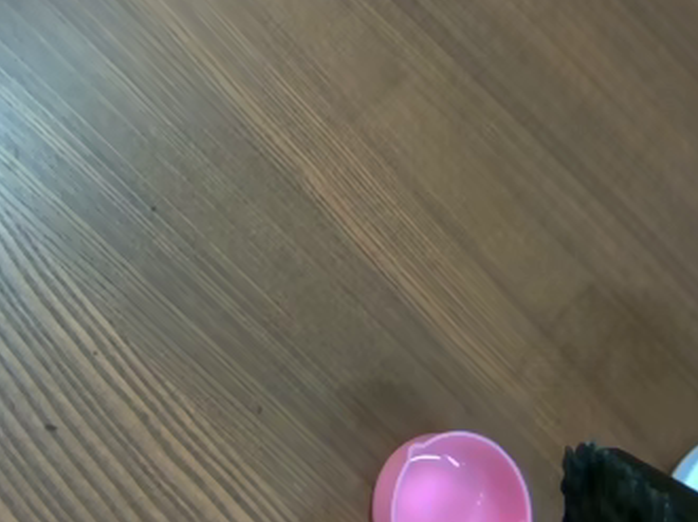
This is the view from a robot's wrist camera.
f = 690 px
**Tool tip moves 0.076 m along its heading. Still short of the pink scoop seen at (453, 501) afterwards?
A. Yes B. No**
A. Yes

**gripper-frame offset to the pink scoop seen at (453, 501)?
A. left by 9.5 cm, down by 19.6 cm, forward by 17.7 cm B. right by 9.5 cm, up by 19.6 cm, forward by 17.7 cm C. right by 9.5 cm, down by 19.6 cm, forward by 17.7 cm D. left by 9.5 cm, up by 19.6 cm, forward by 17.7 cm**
C. right by 9.5 cm, down by 19.6 cm, forward by 17.7 cm

